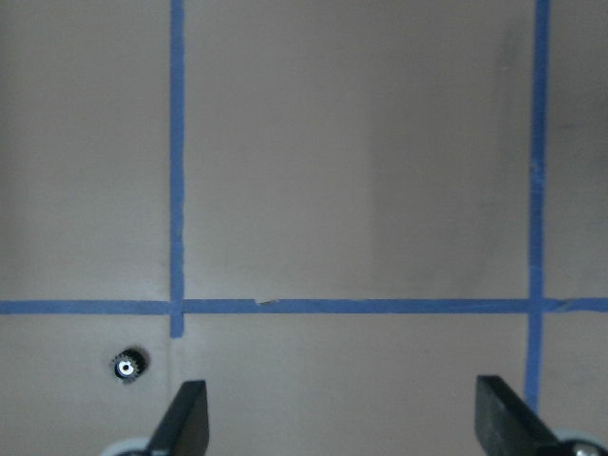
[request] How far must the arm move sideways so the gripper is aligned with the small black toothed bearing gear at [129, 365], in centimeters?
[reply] Left: 13.4cm.
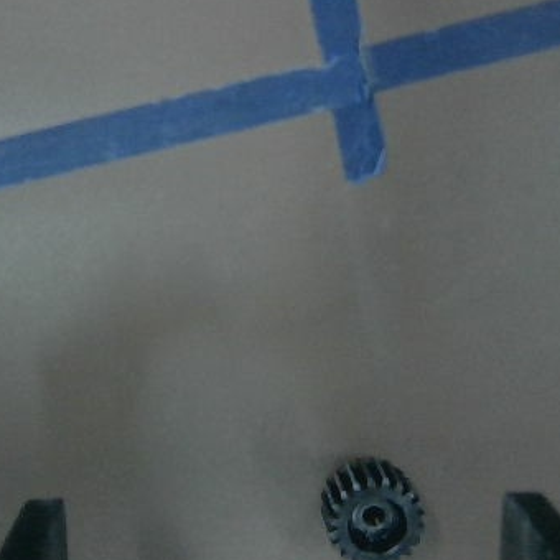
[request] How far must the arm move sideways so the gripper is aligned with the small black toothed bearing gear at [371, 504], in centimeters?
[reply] Right: 2.2cm.
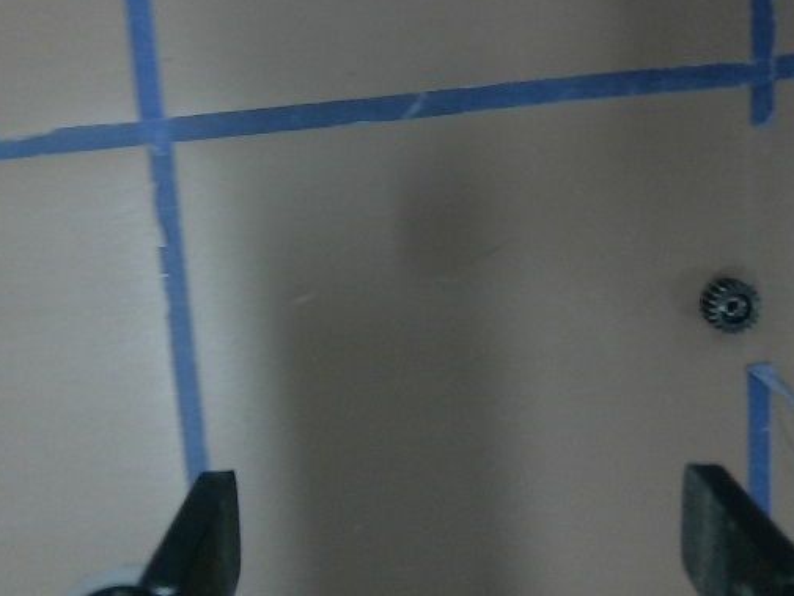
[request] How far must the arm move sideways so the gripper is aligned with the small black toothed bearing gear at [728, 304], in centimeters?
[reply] Right: 12.4cm.
